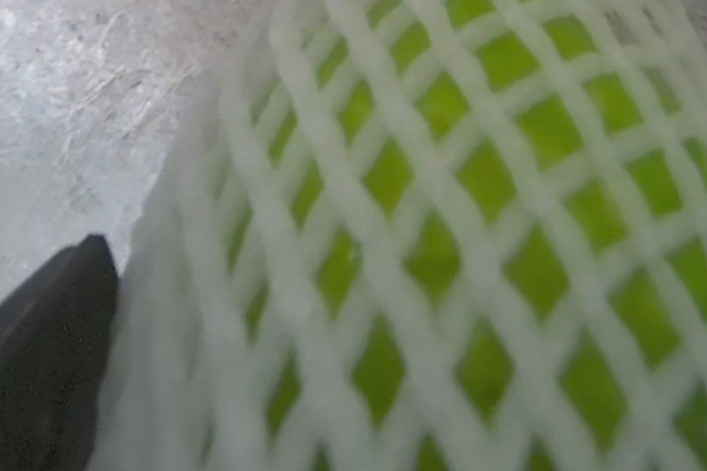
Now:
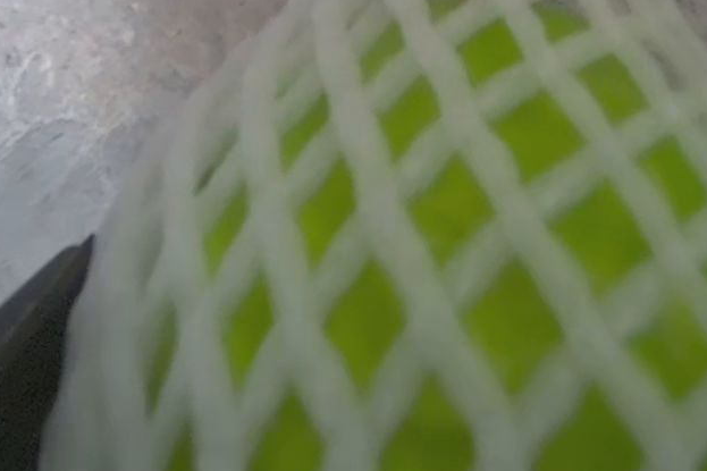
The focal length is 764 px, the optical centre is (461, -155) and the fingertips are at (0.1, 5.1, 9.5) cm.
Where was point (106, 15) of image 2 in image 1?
out of view
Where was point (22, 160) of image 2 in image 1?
[107, 103]
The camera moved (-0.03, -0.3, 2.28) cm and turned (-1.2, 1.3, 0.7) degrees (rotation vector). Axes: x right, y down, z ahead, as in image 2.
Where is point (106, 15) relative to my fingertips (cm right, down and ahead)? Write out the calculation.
Match in image 1: out of view, so can't triangulate
Depth ~ 12.0 cm
Right of the camera ~ -5.6 cm
Down from the camera ~ 2.5 cm
Offset = (right, down, depth) - fingertips = (-5.6, 2.5, 12.0) - (0.1, 5.1, 9.5) = (-5.7, -2.6, 2.5) cm
Would closing now pinch that exact spot? no
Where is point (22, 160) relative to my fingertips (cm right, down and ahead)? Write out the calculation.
Match in image 1: (107, 103)
Lens distortion: small
With the camera's turn undone = (107, 103) rotated by (1.2, -1.3, -0.7) degrees = (91, 92)
Parallax in x = 91 - 22 = 69 px
Pixels from centre = 91 - 461 = -370 px
Depth = (focal length * move right - pixels from centre * move ahead) / parallax = (764 * (-0.03) - (-370) * 2.28) / 69 = (-22.92 - (-843.6)) / 69 = 820.68 / 69 = 11.9 cm
Right of the camera ~ -6.8 cm
Down from the camera ~ 4.5 cm
Offset = (right, down, depth) - fingertips = (-6.8, 4.5, 11.9) - (0.1, 5.1, 9.5) = (-6.9, -0.6, 2.4) cm
Would closing now pinch that exact spot? no
